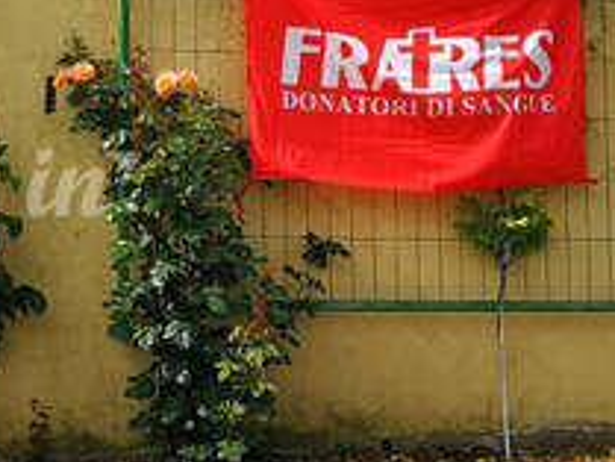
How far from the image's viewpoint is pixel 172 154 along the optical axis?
14.4ft

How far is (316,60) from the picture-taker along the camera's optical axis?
5008 mm

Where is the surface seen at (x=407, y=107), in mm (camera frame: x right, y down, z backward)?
(395, -510, -5111)

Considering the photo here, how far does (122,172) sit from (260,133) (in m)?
0.68

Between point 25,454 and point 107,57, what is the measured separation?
163 cm

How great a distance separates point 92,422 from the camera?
15.7 ft

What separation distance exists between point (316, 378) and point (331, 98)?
3.73 ft

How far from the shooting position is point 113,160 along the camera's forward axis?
4810mm

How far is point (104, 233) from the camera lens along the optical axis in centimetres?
482

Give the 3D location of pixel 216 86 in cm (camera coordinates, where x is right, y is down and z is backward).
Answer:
(-38, -59, -495)

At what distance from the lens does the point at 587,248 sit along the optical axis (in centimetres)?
540

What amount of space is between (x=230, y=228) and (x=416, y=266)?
3.14ft

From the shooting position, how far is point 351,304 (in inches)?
198

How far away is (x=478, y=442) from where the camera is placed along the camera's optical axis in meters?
5.22

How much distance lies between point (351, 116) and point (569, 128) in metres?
0.93

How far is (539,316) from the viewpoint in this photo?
5.34 meters

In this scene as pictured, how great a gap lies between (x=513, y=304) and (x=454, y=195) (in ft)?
1.66

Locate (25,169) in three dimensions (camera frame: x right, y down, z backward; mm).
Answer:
(-1129, -247, -4751)
